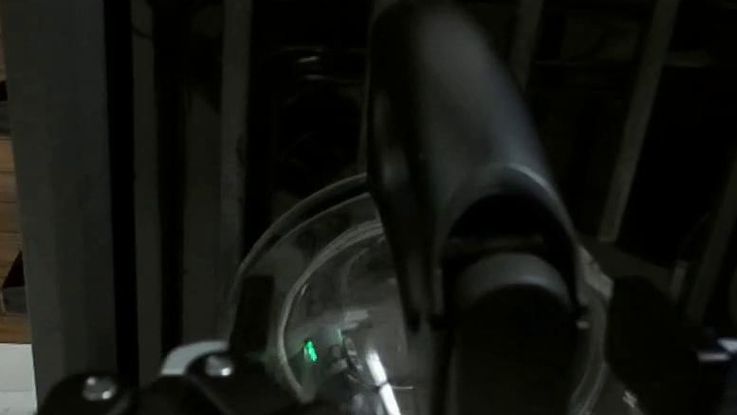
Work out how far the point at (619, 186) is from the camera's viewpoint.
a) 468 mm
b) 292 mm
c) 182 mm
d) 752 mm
b
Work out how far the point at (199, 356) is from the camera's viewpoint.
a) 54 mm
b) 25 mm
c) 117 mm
c
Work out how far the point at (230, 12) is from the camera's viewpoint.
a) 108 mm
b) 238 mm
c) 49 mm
b
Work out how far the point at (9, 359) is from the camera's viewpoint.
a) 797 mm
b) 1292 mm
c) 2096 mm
b
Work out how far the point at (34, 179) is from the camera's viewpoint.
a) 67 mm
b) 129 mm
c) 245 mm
c
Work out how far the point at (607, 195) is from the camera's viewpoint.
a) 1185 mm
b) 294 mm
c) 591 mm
b
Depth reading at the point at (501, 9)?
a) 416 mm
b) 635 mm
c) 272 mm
c
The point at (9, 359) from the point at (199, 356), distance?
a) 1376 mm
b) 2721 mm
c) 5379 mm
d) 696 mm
a
